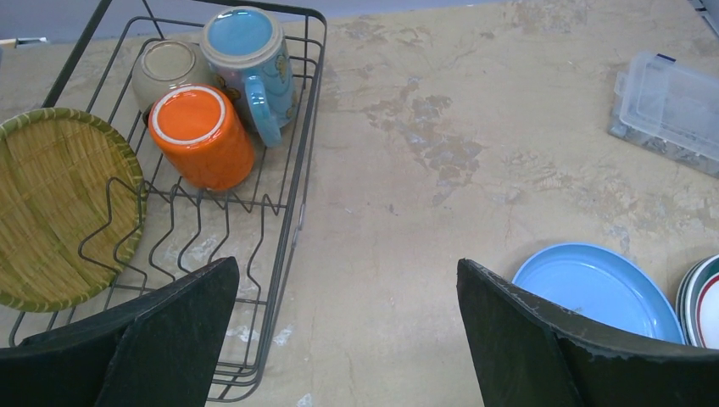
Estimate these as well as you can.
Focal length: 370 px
If you covered the right half of this photo with your hand, would most of the plain blue plate at pixel (577,275) still be visible?
=> no
If a printer prints this photo starting from its top edge, which of the orange cup or the blue mug gets printed first?
=> the blue mug
